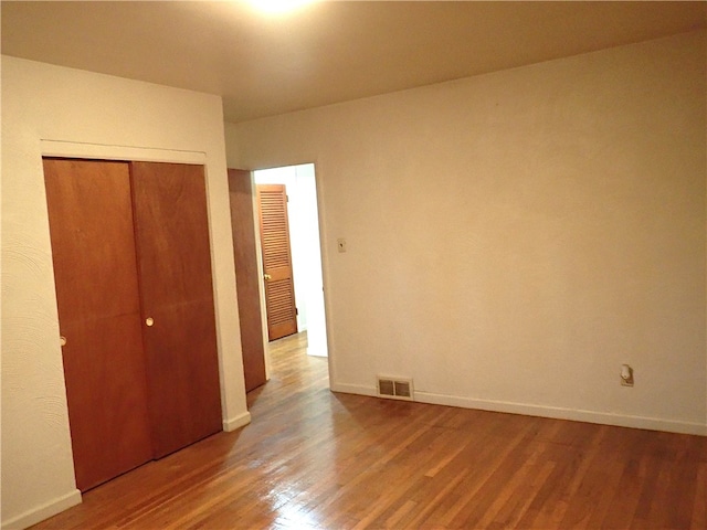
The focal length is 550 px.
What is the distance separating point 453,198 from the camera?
4.08 meters

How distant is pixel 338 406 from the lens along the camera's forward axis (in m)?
4.40

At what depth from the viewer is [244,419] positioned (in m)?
4.14

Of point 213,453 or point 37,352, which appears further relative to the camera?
point 213,453

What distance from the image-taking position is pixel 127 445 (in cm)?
342

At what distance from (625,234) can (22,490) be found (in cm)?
373

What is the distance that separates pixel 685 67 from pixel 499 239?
1.49 meters

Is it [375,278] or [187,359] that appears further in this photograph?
[375,278]

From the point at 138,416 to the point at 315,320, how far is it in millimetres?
2818

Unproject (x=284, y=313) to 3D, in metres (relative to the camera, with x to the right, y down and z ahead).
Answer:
(-0.88, 0.61, 7.04)

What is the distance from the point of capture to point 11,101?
2.80 meters

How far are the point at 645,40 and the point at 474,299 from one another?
1.97 m

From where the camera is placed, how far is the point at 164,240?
3.62 m

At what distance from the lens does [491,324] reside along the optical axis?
13.2ft

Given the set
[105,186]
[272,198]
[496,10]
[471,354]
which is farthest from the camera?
[272,198]

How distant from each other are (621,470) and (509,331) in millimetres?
1186

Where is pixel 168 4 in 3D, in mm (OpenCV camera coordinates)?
(-781, -1098, 2336)

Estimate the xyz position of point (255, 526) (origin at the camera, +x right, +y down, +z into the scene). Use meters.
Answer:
(-0.48, 1.29, 2.74)

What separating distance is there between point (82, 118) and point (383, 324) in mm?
2614

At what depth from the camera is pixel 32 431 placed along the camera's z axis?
2893 millimetres

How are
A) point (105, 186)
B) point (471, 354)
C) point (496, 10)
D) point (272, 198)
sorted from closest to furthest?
point (496, 10) → point (105, 186) → point (471, 354) → point (272, 198)

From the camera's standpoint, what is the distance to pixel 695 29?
3.17m

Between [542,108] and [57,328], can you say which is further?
[542,108]
